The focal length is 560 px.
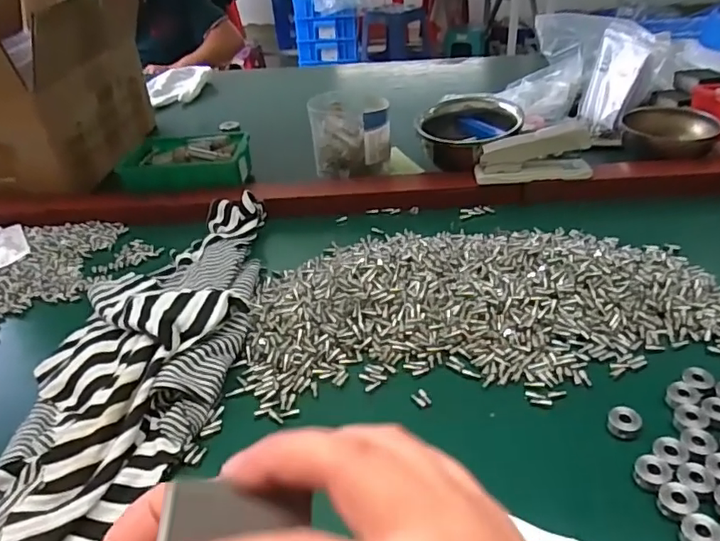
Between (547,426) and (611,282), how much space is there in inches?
6.05

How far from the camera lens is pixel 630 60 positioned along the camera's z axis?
2.280 ft

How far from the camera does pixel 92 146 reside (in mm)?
722

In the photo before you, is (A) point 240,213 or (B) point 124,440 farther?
(A) point 240,213

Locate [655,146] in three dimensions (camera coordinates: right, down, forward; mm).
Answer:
(347, -145, 647)

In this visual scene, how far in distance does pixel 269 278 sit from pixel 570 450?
29.9 centimetres

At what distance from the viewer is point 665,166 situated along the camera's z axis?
667 millimetres

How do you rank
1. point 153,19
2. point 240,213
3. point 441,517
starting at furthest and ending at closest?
point 153,19, point 240,213, point 441,517

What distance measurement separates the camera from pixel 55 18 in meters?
0.61

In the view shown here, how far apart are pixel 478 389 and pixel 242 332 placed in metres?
0.18

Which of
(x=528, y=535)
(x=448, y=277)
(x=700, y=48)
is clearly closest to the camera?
(x=528, y=535)

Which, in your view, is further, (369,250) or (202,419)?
(369,250)

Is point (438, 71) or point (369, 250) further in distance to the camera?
point (438, 71)

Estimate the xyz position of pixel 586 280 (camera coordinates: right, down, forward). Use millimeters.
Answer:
(189, 8, 463)

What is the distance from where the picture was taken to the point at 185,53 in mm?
1795

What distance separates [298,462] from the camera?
0.18 m

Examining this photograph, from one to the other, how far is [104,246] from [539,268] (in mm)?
448

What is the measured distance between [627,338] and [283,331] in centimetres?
26.8

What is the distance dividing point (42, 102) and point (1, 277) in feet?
0.69

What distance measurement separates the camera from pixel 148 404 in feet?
1.25

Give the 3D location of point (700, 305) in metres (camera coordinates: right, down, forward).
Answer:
(0.273, 0.028, 0.442)

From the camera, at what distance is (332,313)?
1.498 feet

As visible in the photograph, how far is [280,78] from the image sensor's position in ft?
3.66
